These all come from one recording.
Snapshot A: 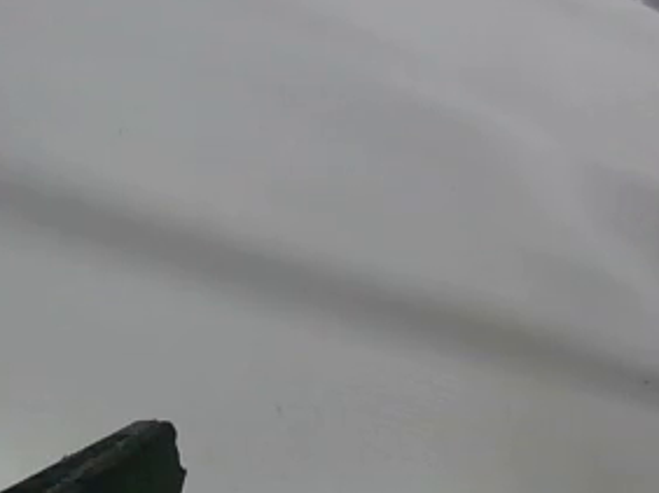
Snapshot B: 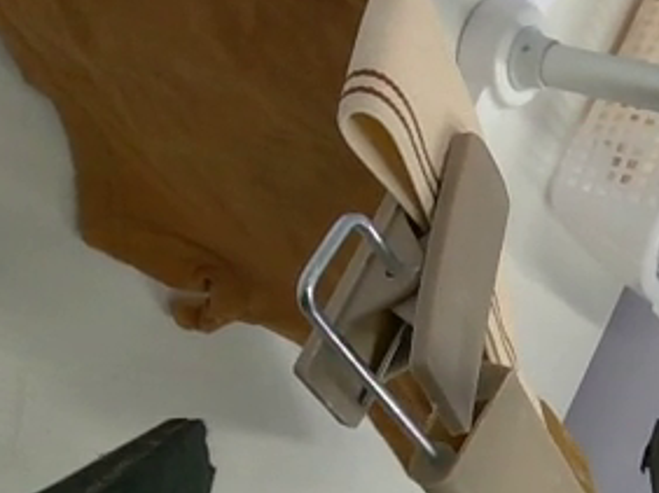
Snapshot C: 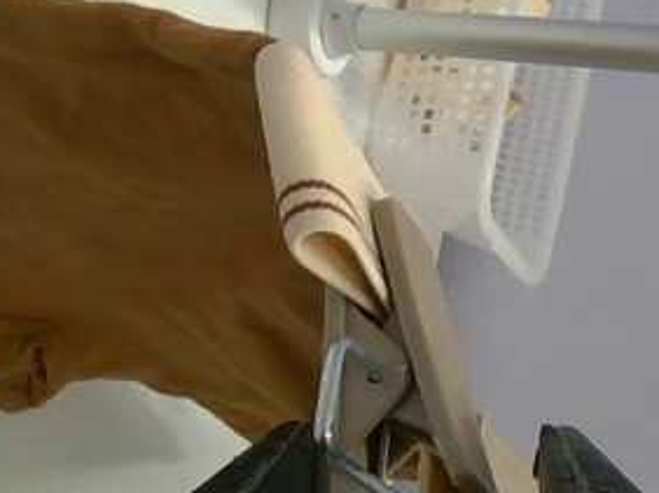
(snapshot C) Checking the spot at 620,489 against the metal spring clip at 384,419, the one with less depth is the spot at 620,489.
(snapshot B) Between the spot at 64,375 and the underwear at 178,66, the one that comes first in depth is the underwear at 178,66.
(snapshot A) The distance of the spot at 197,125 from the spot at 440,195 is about 137 mm.
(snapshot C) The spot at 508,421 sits 855 mm from the camera.
